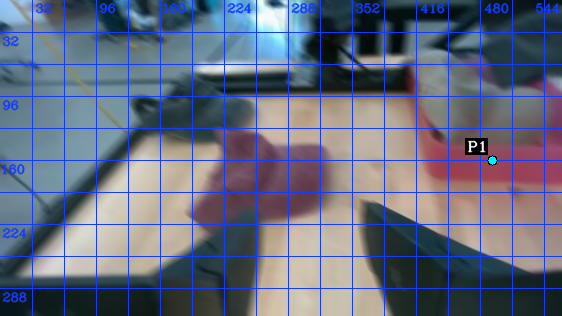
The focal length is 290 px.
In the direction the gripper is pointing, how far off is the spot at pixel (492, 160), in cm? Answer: 24.3 cm.
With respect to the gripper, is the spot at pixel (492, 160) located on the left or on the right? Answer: Right.
